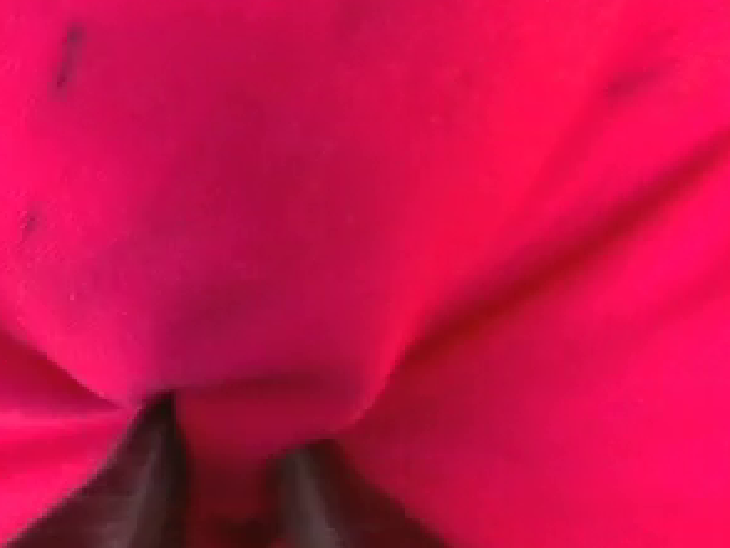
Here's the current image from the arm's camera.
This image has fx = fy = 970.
Prompt: So how far away from us is the crimson t-shirt at (197, 58) in this picture? (Unit: centimeters) Answer in a sentence.
Response: The distance between the lens and the crimson t-shirt at (197, 58) is 10.8 centimetres.

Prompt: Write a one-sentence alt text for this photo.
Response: A close-up of bright pinkish-red fabric, creased where two dark gripper fingers meet it.

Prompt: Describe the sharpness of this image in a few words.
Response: Soft and blurry

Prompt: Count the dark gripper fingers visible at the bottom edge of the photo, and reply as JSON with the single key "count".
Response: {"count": 2}

